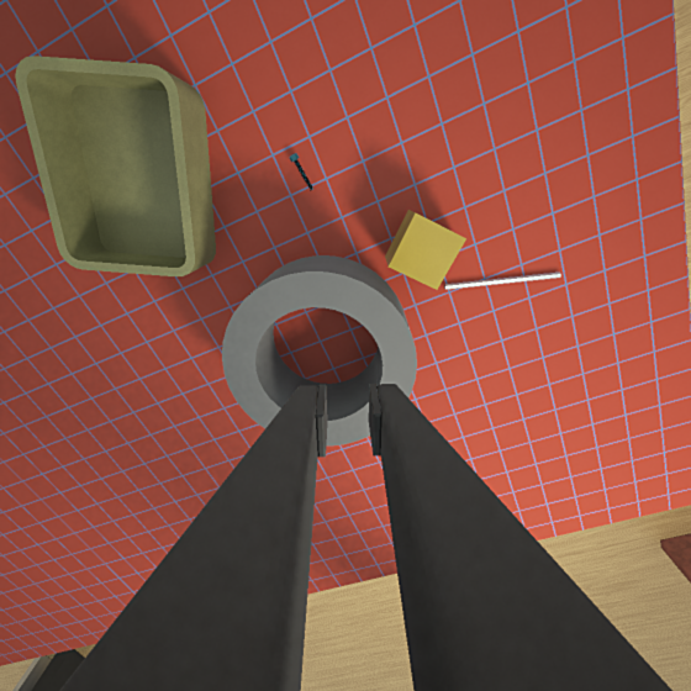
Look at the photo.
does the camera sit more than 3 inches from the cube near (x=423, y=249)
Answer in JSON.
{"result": true}

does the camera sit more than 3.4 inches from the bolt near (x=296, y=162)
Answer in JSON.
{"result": true}

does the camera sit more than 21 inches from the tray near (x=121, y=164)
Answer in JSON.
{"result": false}

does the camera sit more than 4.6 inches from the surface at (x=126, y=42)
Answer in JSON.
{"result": true}

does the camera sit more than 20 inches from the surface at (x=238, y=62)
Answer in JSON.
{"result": false}

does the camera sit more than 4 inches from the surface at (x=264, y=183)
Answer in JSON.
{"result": true}

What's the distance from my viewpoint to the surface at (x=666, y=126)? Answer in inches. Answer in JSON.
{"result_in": 7.8}

